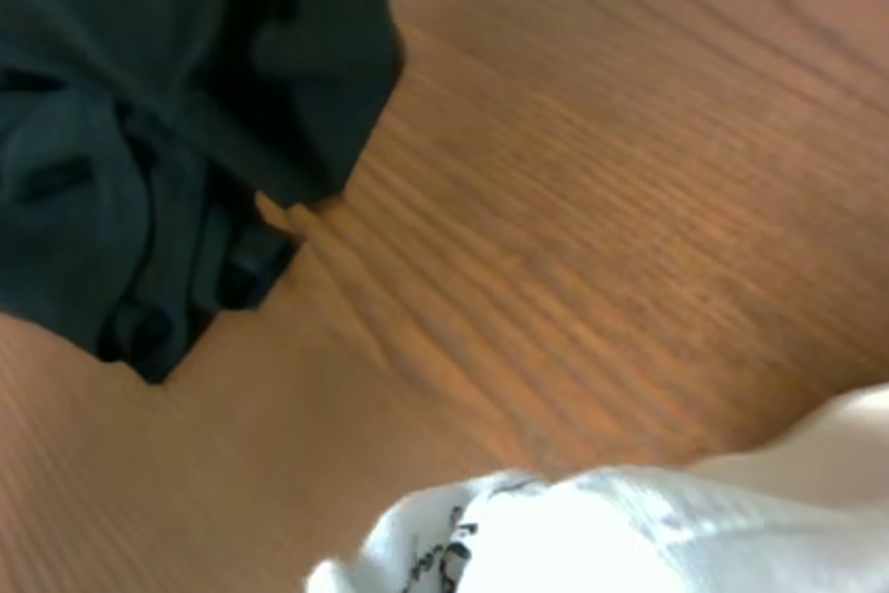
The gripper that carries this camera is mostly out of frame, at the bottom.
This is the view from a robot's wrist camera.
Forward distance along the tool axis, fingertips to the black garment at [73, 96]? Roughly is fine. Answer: 0.27 metres
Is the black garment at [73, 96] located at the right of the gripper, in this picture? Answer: no
